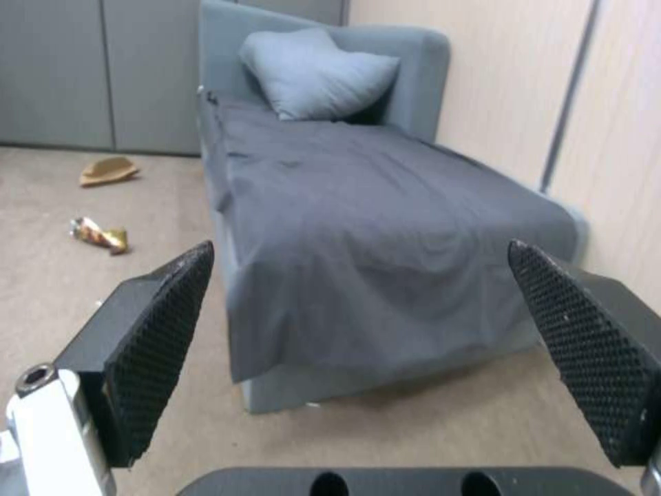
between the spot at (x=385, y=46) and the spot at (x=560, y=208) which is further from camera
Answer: Between the spot at (x=385, y=46) and the spot at (x=560, y=208), the greater distance from the camera belongs to the spot at (x=385, y=46).
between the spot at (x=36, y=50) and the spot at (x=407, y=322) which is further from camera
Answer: Between the spot at (x=36, y=50) and the spot at (x=407, y=322), the greater distance from the camera belongs to the spot at (x=36, y=50).
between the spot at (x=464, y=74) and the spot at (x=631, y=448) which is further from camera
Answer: Between the spot at (x=464, y=74) and the spot at (x=631, y=448), the greater distance from the camera belongs to the spot at (x=464, y=74).
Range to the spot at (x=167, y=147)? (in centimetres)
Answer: By my estimate, the spot at (x=167, y=147) is 173.4 cm from the camera.
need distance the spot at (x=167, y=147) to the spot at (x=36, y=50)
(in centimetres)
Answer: The straight-line distance between the spot at (x=167, y=147) and the spot at (x=36, y=50) is 56.7 cm.
